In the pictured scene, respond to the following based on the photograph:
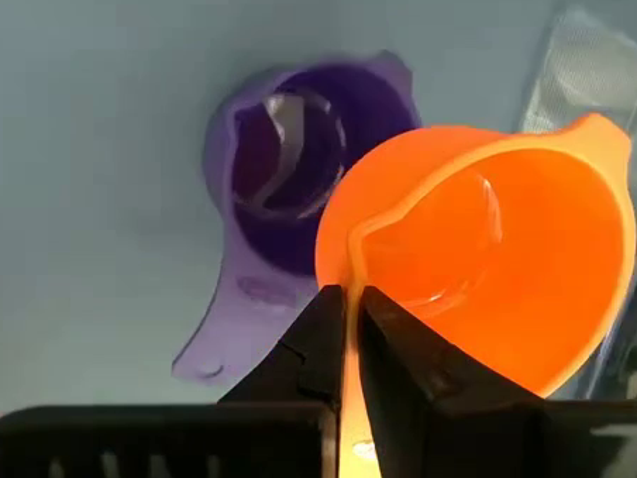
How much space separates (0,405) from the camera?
0.610ft

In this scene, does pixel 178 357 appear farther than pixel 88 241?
Yes

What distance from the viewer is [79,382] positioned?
0.199m

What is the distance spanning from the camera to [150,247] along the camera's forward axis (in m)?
0.197

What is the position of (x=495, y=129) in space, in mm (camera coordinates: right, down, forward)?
(107, -66, 277)

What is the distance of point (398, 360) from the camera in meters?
0.072

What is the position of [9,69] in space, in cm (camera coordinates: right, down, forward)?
(-10.7, -5.8, 15.6)

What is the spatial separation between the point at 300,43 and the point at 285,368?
172 millimetres

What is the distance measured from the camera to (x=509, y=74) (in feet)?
0.884

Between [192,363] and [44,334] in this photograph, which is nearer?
[44,334]

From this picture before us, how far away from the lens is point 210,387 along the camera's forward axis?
233 mm

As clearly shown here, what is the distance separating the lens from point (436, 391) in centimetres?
6.2

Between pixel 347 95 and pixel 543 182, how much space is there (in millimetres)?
98

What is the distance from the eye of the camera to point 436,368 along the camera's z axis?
6.8 cm

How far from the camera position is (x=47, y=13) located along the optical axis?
0.513 ft

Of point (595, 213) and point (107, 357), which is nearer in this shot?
point (595, 213)

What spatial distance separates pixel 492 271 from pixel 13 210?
0.172 meters

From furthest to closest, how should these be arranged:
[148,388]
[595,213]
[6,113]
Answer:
1. [148,388]
2. [6,113]
3. [595,213]

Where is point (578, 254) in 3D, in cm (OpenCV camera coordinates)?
(7.4, 0.4, 13.0)

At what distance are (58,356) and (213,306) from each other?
68 millimetres

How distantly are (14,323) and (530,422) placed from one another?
0.199 meters

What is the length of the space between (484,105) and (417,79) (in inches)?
2.08

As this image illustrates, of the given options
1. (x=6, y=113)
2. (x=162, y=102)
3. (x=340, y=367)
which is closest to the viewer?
(x=340, y=367)
